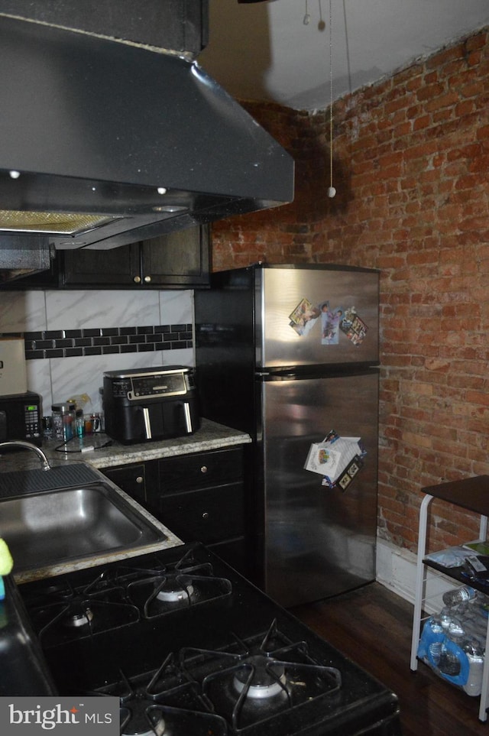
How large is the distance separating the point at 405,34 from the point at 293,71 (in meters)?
0.61

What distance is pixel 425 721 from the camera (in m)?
2.11

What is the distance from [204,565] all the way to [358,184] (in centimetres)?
244

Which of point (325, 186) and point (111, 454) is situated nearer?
point (111, 454)

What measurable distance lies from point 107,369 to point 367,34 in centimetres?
206

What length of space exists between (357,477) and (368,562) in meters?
0.51

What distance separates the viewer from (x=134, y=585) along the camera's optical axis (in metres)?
1.27

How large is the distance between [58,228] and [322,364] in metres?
1.86

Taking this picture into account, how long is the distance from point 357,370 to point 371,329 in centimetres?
23

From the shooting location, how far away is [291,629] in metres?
1.09

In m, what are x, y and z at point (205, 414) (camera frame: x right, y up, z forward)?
(-0.22, -0.27, 3.24)

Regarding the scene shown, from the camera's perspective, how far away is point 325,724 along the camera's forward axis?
84cm

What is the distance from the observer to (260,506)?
2766 millimetres

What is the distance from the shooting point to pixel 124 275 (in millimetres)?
2852

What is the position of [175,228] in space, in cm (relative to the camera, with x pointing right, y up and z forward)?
(-13, 27, 110)

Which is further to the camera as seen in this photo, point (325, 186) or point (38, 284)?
point (325, 186)

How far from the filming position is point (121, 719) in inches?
33.5

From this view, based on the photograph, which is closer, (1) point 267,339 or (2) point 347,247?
(1) point 267,339

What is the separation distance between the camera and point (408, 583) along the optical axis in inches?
116

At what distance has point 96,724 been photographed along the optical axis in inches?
30.9

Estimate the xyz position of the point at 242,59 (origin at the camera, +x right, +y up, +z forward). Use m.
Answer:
(-0.01, 1.49, 2.75)
